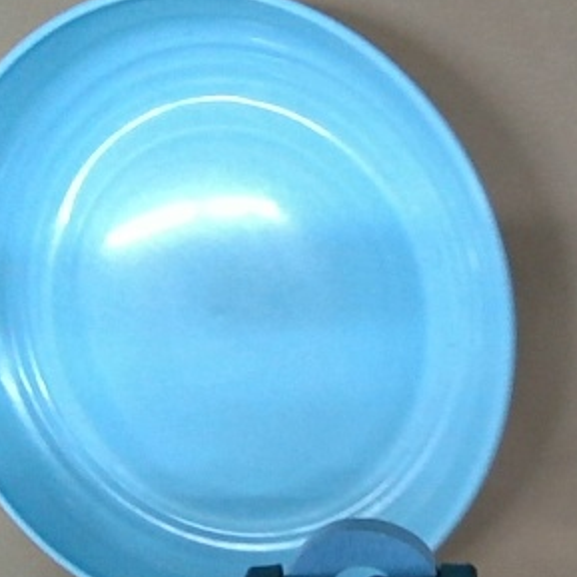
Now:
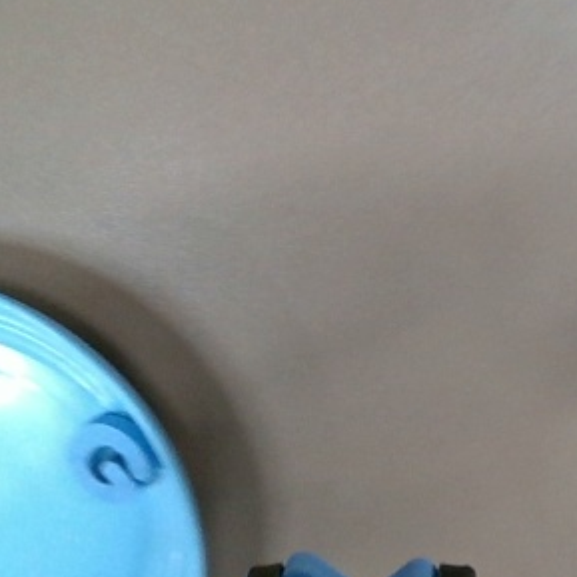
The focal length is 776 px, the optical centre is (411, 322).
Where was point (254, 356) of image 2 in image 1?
out of view
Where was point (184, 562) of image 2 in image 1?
[452, 465]
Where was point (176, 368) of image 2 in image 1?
[534, 241]
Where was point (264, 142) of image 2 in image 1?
out of view
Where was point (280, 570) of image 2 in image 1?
on the gripper
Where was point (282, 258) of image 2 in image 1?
out of view
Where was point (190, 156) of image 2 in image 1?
out of view
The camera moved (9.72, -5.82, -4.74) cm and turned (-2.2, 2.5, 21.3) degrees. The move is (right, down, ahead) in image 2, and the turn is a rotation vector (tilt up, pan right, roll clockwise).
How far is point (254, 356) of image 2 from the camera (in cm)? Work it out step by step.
In image 1: out of view, so can't triangulate
Depth ≈ 27.0 cm
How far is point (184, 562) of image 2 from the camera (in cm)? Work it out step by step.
In image 1: (452, 465)
Lens distortion: small
With the camera's turn undone = (452, 465) rotated by (2.2, -2.5, -21.3) degrees = (462, 417)
Parallax in x = 462 - 184 = 278 px
Pixels from centre = 462 - 411 = 51 px
Depth = (focal length × move right - pixels from centre × move ahead) / parallax = (776 × 9.72 - 51 × (-4.74)) / 278 = (7542.72 - (-241.74)) / 278 = 7784.46 / 278 = 28.0 cm
